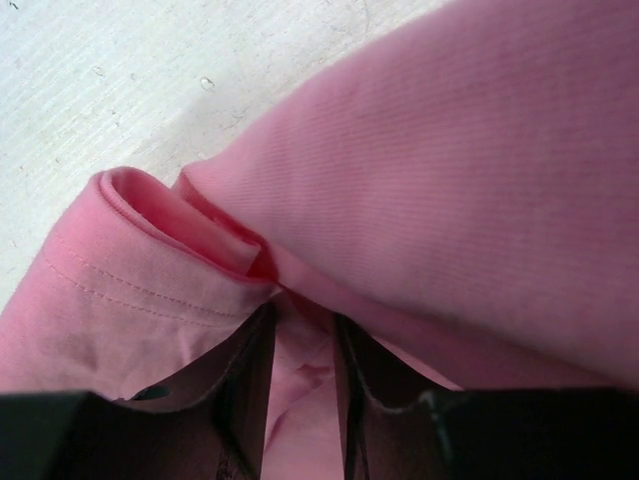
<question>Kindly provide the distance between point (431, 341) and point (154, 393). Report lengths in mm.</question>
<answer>87 millimetres.</answer>
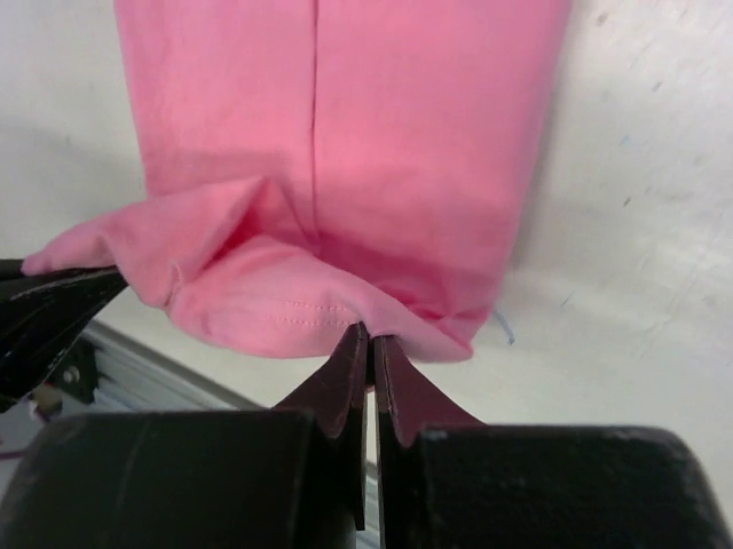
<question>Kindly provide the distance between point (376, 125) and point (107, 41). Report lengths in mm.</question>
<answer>174 millimetres.</answer>
